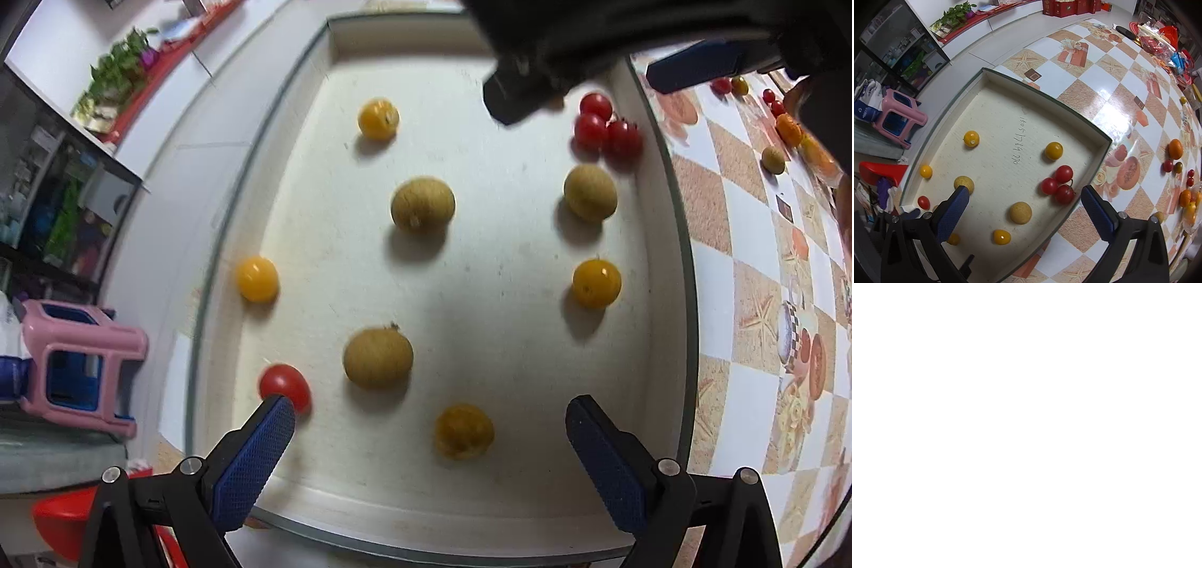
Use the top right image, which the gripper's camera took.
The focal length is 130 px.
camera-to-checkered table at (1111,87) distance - 18.3 cm.
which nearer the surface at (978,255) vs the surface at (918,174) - The surface at (978,255).
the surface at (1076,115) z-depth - 14.7 cm.
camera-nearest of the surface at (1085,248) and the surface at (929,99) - The surface at (1085,248).
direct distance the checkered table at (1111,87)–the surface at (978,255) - 35.6 cm.
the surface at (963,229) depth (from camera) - 15.9 cm.
